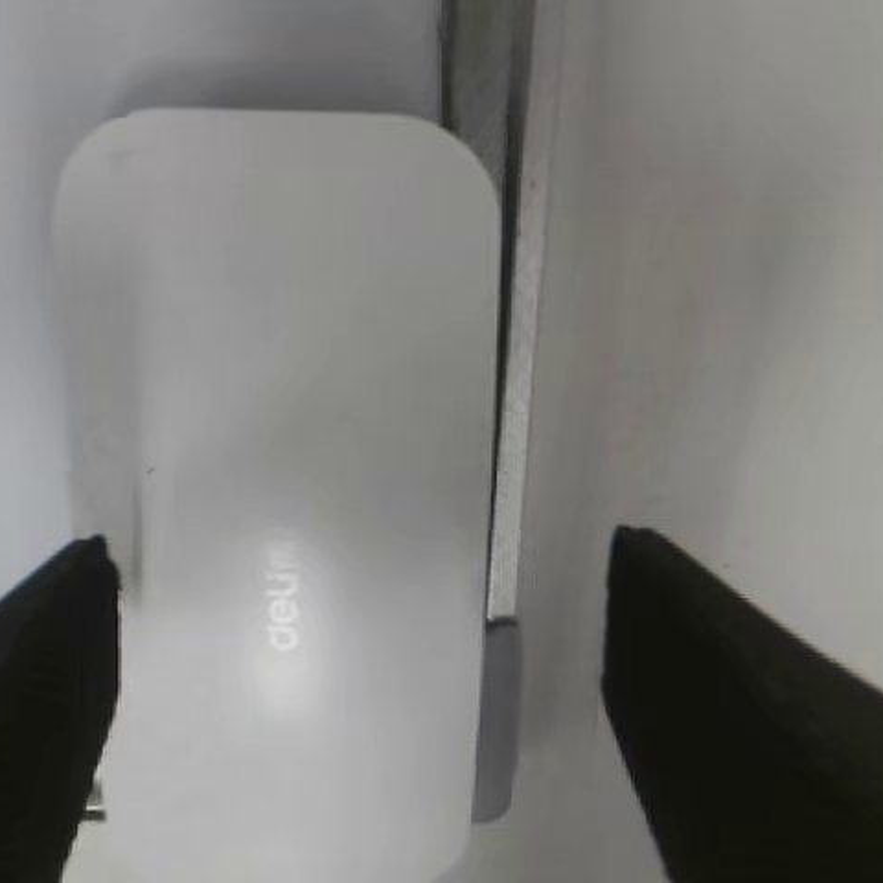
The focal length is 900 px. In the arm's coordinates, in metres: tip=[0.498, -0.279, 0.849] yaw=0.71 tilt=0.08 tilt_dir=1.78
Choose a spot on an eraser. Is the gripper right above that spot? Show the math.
Eraser: pixel (291, 444)
Where the gripper would land: (350, 527)
Gap right in the picture ≈ -0.008 m
Gap up in the picture ≈ 0.014 m
Picture right, in the arm's axes = (cos(yaw), sin(yaw)) = (cos(0.71), sin(0.71)) = (0.758, 0.652)
Picture up, in the arm's axes = (-sin(yaw), cos(yaw)) = (-0.652, 0.758)
Move = gap right × picture right + gap up × picture up = -0.008 × (0.758, 0.652) + 0.014 × (-0.652, 0.758) = (-0.015, 0.005) m
Target = tip + move = (0.498, -0.279) + (-0.015, 0.005) = (0.483, -0.274) m
Distance to move = √((-0.015)² + 0.005²) = 0.016 m
Lined up (within 0.02 m)? 0.016 < 0.02, so yes
